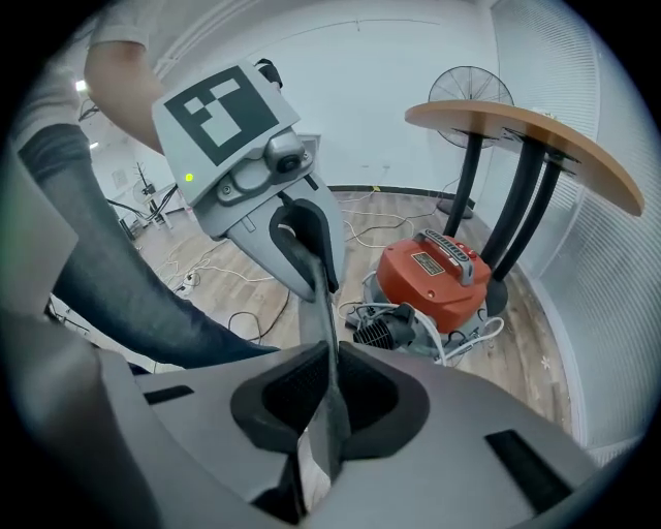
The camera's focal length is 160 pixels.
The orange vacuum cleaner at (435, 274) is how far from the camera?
9.7 inches
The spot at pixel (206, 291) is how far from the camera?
32.5 inches
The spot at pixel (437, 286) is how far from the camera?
8.9 inches
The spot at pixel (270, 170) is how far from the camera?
3.7 inches
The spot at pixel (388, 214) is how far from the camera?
54.5 inches
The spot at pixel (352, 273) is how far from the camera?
33.9 inches
